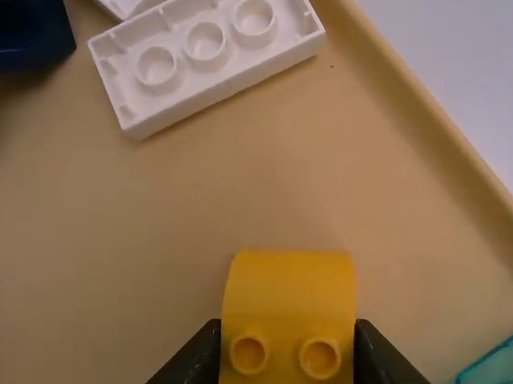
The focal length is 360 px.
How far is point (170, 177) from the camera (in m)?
0.11
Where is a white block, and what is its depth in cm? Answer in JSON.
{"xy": [206, 44], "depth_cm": 10.6}
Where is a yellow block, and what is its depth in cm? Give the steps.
Pixel: (288, 316)
Endpoints: (222, 337), (353, 338)
Size in pixels = √((353 − 222)² + (338 − 337)²) = 131 px
Physical size ≈ 3.1 cm
Depth = focal length × physical size ÷ size in pixels = 360 × 3.1 ÷ 131 = 8.5 cm
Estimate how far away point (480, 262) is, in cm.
10.0
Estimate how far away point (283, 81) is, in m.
0.11
